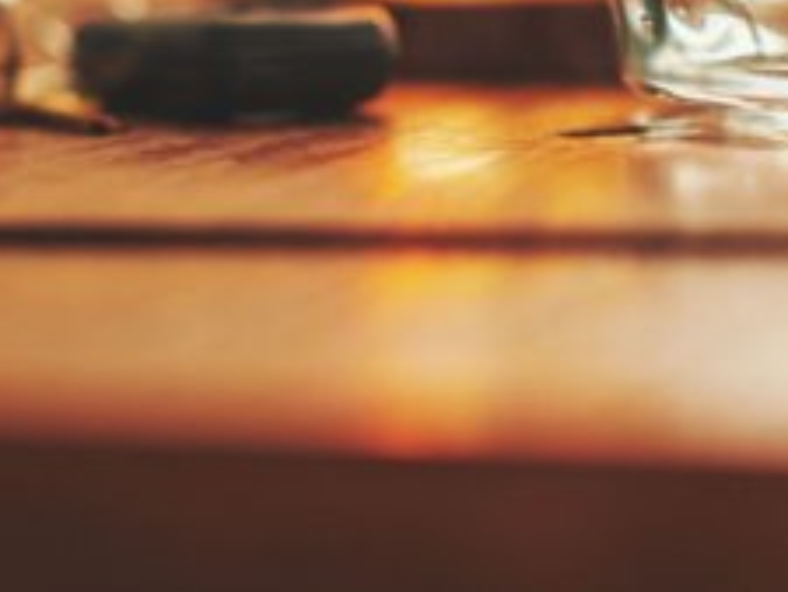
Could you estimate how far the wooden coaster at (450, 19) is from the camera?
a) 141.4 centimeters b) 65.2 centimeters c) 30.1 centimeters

b

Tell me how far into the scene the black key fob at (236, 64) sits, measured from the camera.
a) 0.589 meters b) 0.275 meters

a

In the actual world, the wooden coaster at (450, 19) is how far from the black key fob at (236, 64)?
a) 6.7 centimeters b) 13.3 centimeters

a

